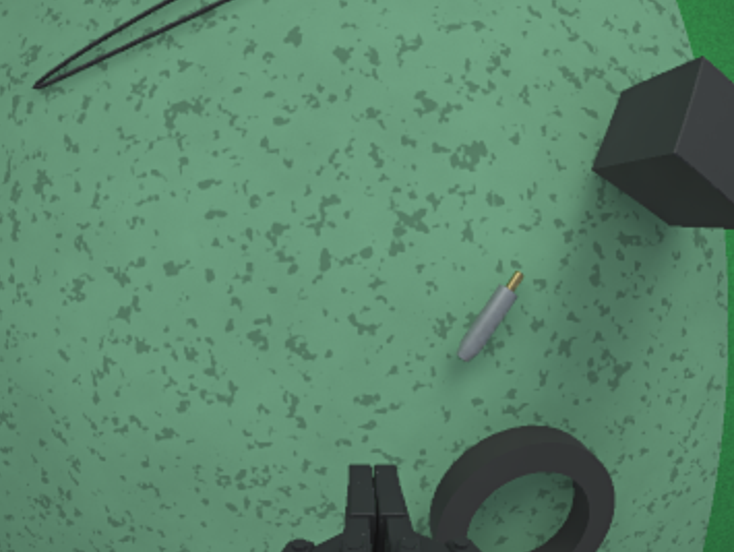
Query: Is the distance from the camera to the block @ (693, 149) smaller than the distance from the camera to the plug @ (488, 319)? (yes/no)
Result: yes
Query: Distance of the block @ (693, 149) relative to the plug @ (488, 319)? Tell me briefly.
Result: Looks like 12.7 centimetres.
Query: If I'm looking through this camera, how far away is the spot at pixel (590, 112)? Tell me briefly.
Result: Somewhere near 23.6 centimetres.
